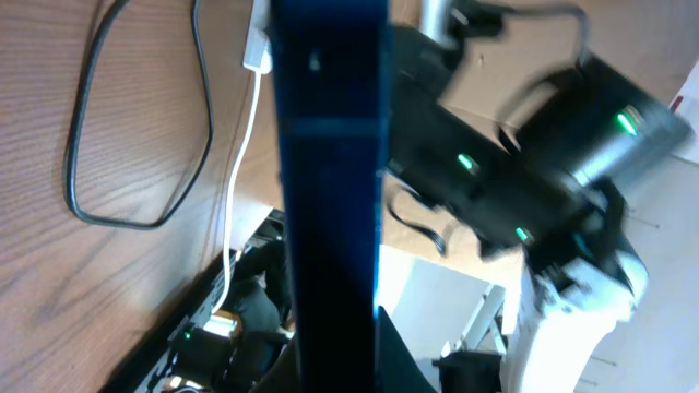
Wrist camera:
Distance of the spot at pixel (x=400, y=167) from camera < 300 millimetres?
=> yes
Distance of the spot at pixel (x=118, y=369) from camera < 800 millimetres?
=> yes
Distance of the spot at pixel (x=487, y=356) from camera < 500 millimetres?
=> yes
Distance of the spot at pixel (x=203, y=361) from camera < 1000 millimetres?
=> yes
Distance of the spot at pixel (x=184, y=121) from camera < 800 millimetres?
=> yes
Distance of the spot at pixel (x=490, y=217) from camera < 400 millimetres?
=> yes
